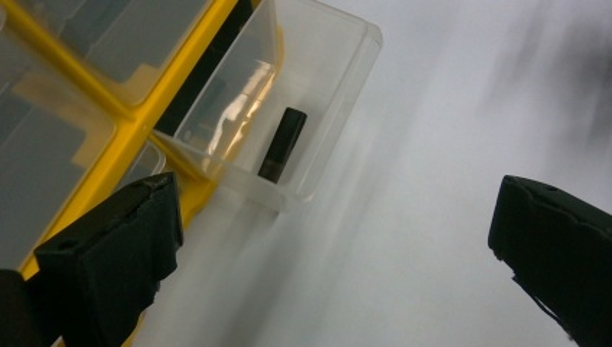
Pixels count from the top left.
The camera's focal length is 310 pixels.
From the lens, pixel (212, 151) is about 22.8 centimeters away.
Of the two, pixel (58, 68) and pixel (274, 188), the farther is pixel (274, 188).
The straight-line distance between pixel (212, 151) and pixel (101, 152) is 8.9 centimeters.
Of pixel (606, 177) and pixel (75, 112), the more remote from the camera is pixel (606, 177).
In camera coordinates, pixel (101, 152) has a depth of 14.3 centimeters.
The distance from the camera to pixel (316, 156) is 16.2 centimeters.
